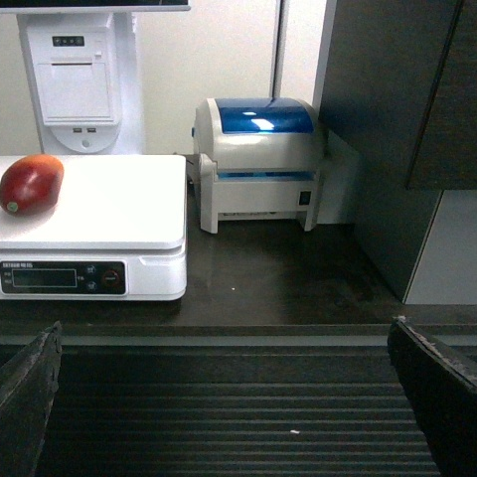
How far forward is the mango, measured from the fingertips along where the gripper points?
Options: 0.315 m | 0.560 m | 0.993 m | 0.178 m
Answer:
0.315 m
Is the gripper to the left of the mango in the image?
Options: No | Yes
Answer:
No
